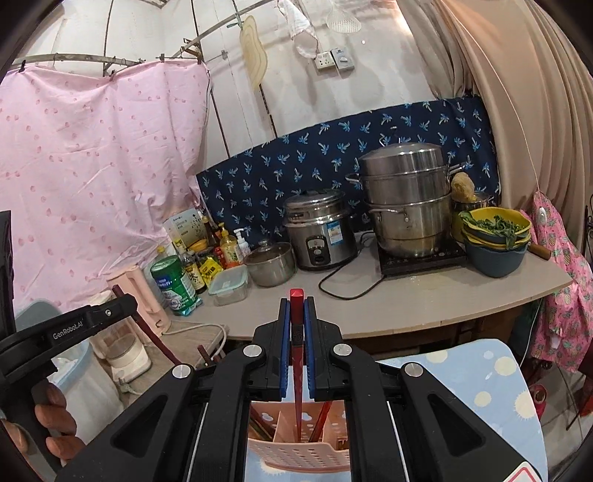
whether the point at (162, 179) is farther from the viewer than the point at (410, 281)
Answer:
yes
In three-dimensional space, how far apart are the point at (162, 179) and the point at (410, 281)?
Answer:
roughly 106.0 cm
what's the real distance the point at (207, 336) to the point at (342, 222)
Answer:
roughly 56.0 cm
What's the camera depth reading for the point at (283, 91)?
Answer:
roughly 92.7 cm
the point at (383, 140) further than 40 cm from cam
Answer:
yes
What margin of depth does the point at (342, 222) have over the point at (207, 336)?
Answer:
roughly 20.0 cm
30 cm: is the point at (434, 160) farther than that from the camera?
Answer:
yes
